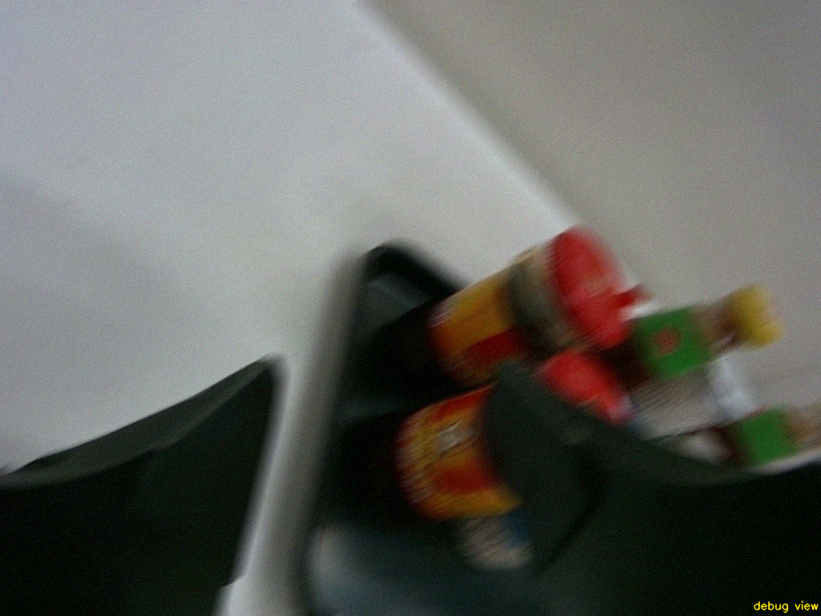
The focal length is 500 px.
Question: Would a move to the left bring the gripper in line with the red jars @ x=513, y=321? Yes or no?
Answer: no

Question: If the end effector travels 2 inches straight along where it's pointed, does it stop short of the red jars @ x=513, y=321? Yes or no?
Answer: yes

